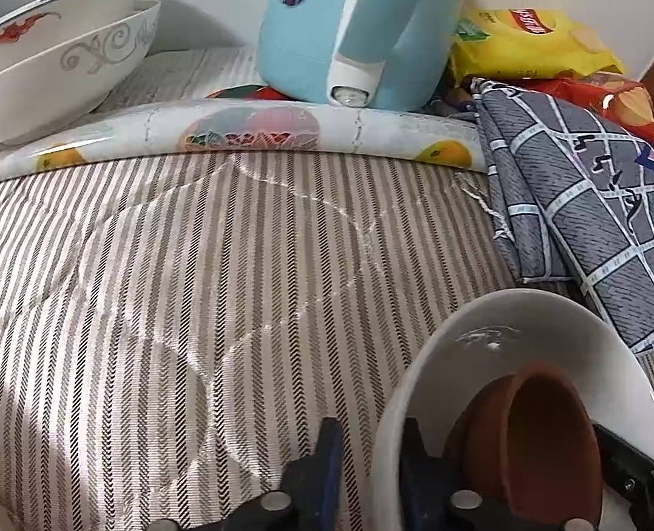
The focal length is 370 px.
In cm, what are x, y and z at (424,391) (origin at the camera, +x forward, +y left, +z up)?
(11.6, -3.3, -4.2)

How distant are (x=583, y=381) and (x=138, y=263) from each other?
20.2 centimetres

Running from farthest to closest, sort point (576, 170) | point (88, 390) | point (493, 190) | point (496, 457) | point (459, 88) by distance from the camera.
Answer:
point (459, 88) > point (493, 190) > point (576, 170) > point (88, 390) > point (496, 457)

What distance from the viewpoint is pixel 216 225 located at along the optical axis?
0.18 meters

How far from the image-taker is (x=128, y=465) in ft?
0.36

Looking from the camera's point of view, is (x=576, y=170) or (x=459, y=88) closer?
(x=576, y=170)

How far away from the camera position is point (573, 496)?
9.0cm

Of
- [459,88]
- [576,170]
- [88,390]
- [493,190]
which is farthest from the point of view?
[459,88]

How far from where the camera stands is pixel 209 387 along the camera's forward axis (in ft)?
0.45

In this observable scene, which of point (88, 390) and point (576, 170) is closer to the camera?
point (88, 390)

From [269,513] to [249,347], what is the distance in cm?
8.6

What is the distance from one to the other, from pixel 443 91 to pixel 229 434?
29.8 centimetres

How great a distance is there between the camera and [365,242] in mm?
190

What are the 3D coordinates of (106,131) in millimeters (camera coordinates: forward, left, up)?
(186, 133, 86)

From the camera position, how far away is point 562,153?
0.17 metres

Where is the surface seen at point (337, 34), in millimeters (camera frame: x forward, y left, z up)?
(198, -2, 144)

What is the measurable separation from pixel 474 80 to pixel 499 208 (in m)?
0.09

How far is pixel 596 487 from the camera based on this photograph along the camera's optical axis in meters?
0.09

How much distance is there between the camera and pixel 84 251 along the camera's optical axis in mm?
162

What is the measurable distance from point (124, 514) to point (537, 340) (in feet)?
0.55

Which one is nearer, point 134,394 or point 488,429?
point 488,429

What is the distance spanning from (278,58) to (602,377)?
0.27 meters

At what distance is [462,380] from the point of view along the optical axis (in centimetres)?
12.0
